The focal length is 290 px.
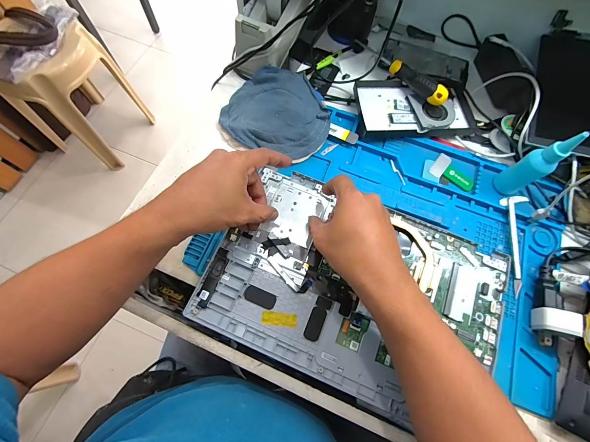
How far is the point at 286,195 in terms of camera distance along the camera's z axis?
41.0 cm

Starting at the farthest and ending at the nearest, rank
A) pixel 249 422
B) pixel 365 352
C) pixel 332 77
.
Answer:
pixel 332 77
pixel 365 352
pixel 249 422

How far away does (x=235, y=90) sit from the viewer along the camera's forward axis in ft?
1.564

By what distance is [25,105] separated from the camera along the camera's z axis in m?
1.022

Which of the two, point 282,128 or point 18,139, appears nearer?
point 282,128

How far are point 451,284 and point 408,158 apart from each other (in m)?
0.194

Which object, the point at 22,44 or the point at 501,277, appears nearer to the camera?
the point at 501,277

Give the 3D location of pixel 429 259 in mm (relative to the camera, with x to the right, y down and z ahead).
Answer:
(178, 50, 380)

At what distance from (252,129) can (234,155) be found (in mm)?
146

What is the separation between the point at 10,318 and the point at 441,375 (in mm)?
377

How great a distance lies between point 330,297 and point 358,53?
0.437 metres

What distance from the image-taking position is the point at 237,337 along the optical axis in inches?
13.57

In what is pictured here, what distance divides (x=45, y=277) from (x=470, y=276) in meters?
0.474

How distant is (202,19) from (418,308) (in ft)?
6.591

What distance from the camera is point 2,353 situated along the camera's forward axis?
255 mm

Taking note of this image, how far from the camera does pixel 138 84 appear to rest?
1.370 m

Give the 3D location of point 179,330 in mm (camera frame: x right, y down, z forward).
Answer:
(-148, 141, 371)

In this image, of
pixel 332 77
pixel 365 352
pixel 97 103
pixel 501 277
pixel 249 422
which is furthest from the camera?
pixel 97 103

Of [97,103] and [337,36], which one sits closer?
[337,36]

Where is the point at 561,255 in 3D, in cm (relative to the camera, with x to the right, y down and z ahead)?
(36.6, 4.7, 39.6)

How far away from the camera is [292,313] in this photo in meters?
0.355

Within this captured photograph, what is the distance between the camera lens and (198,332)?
0.368 m

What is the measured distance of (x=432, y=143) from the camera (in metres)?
0.450
